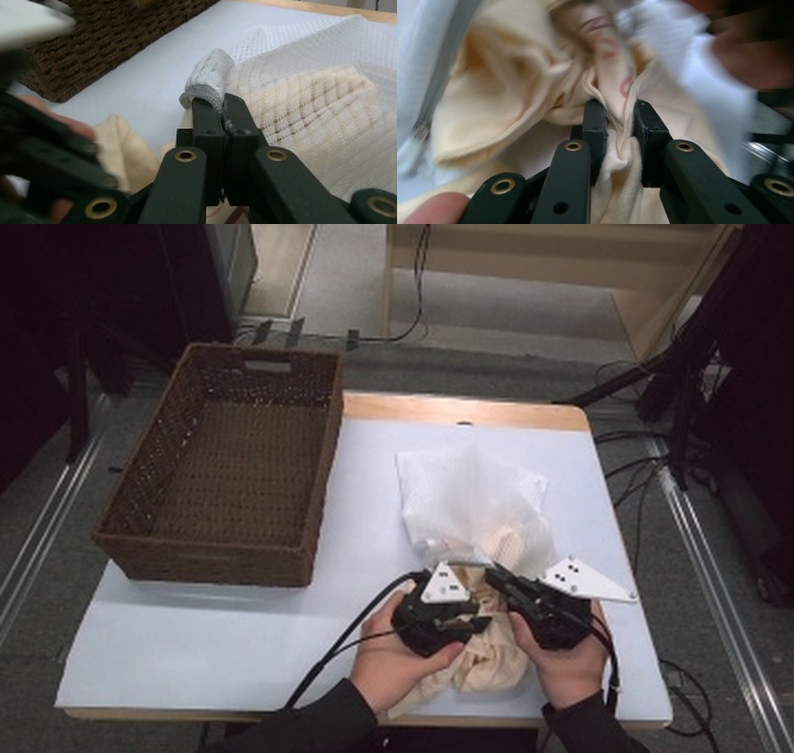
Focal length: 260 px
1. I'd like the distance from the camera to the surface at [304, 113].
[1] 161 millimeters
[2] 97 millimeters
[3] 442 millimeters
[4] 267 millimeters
1
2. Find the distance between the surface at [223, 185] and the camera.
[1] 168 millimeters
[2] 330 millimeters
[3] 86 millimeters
3
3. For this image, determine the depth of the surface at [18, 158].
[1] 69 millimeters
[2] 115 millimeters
2
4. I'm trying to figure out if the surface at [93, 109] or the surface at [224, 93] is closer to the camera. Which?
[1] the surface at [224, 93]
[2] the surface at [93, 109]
1
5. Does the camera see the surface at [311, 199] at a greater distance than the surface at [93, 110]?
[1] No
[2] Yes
1
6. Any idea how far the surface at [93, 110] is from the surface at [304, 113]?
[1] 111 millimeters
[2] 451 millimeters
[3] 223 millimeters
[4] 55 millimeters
3
